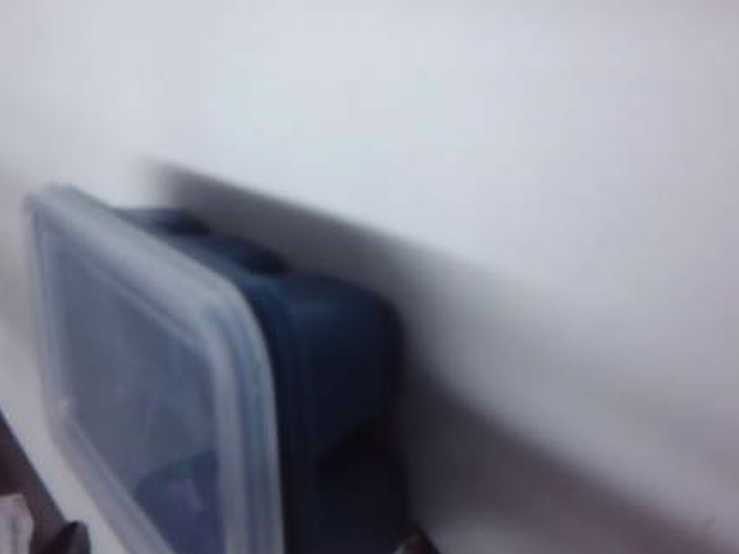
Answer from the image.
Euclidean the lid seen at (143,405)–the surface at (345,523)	5 centimetres.
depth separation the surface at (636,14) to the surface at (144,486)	7 centimetres.
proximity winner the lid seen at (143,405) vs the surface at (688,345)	The surface at (688,345).
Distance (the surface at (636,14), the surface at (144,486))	12 centimetres.
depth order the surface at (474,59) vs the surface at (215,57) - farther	The surface at (215,57).
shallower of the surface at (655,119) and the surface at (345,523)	The surface at (655,119).
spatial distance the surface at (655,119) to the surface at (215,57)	11 centimetres.
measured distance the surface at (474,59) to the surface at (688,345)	5 centimetres.
